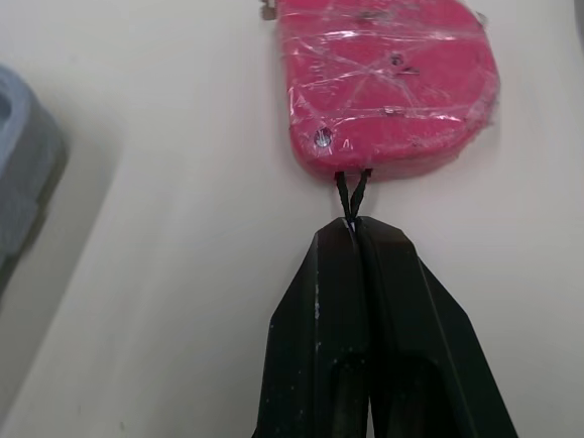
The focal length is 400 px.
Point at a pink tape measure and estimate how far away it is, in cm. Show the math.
Pixel: (388, 75)
Edges: (286, 90), (492, 54)
Size in pixels = sqrt((492 - 286)^2 + (90 - 54)^2) = 209 px
Physical size: about 5.7 cm
Distance = focal length * physical size / size in pixels = 400 * 5.7 / 209 = 10.9 cm
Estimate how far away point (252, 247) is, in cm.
9.7
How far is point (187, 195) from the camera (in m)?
0.102
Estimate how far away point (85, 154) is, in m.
0.104
